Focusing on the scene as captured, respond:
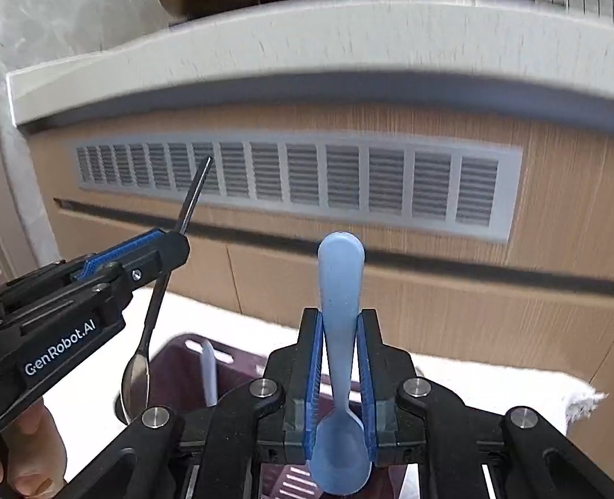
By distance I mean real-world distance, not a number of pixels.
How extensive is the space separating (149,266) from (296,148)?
0.183 metres

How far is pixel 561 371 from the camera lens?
0.956 feet

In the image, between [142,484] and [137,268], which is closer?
[142,484]

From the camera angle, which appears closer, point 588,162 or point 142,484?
point 142,484

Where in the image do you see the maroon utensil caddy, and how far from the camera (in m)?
(179,379), 0.248 m

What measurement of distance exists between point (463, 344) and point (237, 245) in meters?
0.267

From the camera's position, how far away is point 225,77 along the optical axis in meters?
0.267

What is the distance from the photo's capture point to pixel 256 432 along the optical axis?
0.225 feet

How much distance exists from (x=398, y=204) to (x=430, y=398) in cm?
23.0

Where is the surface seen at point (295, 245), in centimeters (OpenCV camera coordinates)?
(-1.2, -0.4, 36.5)

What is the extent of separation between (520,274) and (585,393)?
18.3cm

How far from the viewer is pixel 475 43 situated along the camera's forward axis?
179 millimetres

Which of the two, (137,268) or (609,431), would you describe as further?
(609,431)

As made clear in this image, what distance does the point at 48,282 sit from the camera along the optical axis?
153 millimetres

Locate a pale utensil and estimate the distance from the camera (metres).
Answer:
(208, 371), 0.236 metres

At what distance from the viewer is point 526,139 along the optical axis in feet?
0.705

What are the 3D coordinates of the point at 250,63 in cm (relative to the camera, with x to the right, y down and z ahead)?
(-4.8, -14.6, 25.1)

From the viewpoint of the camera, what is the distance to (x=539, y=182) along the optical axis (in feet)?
0.738

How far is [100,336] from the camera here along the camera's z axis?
0.362 ft

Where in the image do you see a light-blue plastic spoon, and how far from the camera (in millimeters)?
(340, 297), 114 millimeters
